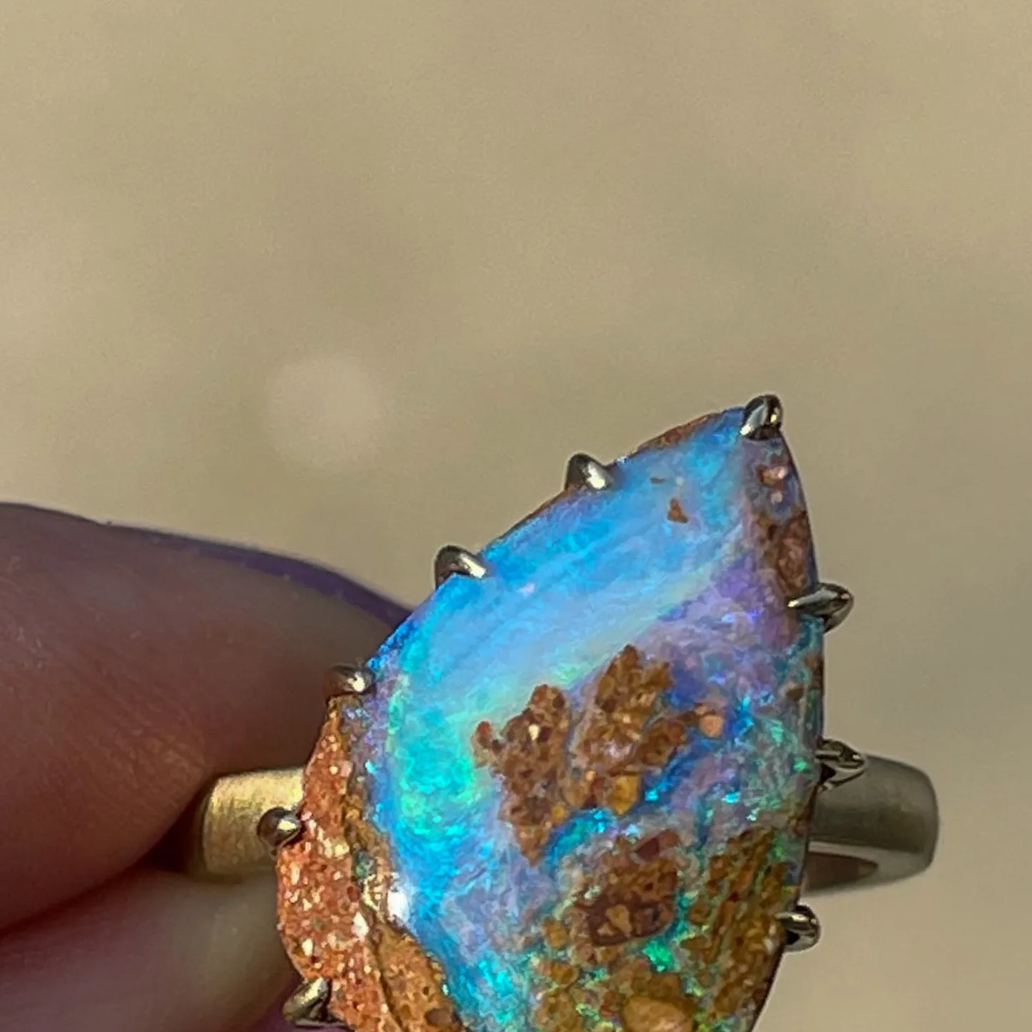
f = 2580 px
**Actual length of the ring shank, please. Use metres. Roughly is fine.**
Probably 0.02 meters.

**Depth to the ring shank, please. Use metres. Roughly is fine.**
It's about 0.07 meters away.

